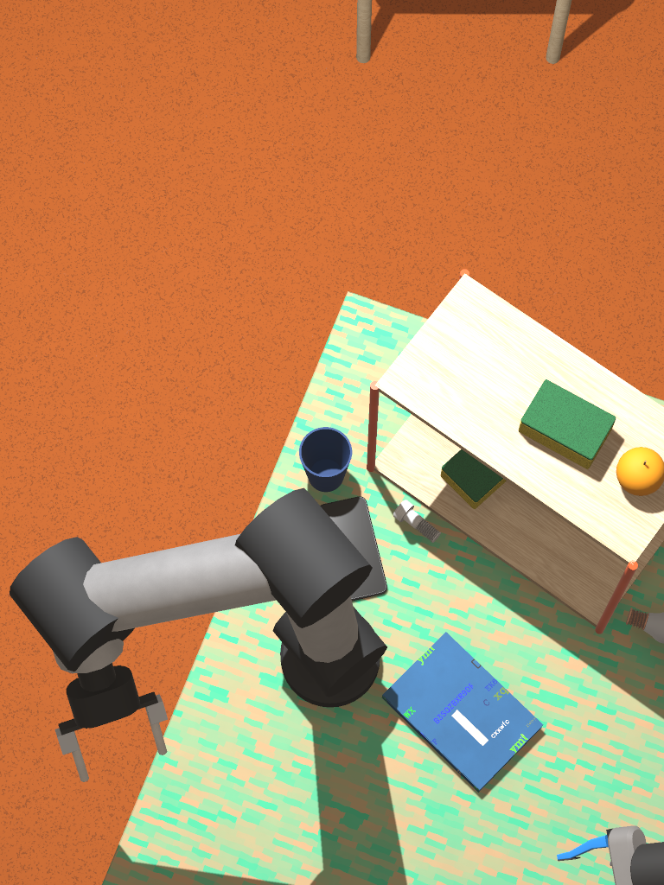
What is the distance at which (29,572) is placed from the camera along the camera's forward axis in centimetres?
218.1

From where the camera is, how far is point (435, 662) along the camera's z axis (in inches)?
104.54

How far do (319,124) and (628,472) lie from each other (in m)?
1.603

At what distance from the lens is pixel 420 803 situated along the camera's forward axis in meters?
2.608

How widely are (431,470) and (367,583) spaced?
0.635 feet

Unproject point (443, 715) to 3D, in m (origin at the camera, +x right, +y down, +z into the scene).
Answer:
(0.153, 0.376, 2.630)

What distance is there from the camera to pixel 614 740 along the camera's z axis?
103.82 inches

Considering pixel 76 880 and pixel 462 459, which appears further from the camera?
pixel 76 880

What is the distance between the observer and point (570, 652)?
267.9cm

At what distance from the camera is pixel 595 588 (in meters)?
2.698

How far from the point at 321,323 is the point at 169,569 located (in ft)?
5.077

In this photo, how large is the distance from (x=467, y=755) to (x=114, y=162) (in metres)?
1.623

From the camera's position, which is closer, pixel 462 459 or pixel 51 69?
pixel 462 459

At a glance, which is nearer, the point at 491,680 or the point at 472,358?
the point at 472,358

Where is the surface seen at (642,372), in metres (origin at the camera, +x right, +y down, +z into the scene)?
(0.586, -0.131, 3.595)

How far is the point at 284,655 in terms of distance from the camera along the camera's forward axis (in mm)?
2643

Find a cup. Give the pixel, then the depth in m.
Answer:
(325, 457), 2.769 m

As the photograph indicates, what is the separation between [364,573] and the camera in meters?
2.115

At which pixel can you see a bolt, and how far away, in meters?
(415,520), 2.720 meters
